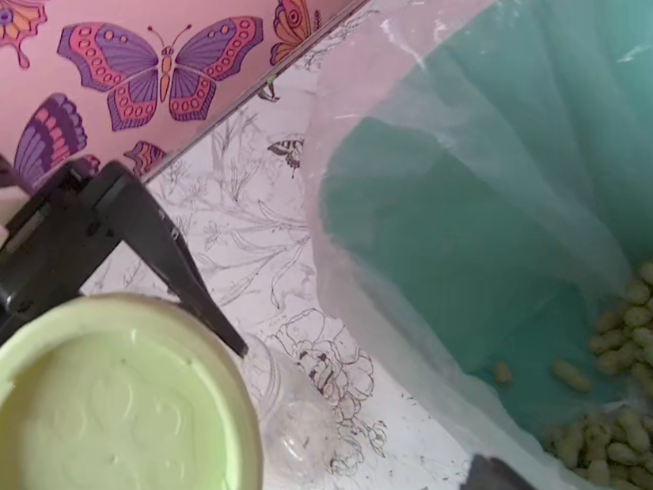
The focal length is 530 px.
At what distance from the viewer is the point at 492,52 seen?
28.7cm

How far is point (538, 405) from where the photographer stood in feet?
1.41

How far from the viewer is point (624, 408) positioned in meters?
0.39

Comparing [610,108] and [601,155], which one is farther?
[601,155]

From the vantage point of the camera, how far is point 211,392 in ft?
0.44

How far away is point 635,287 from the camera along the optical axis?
1.370 feet

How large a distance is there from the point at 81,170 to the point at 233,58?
0.61m

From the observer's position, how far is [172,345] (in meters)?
0.13

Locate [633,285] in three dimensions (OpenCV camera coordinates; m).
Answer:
(0.196, 0.022, 0.419)

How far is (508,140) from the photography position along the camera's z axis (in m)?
0.31

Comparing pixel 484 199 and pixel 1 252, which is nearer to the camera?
pixel 1 252

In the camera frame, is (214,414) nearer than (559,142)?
Yes

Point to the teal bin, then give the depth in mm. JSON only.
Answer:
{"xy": [524, 138], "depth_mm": 318}

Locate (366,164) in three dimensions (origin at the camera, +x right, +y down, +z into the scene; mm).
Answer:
(16, -37, 264)

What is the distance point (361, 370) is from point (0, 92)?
538 millimetres

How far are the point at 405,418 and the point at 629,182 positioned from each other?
222mm

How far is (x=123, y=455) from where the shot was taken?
0.442ft

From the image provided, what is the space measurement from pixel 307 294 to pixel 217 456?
40.7 cm
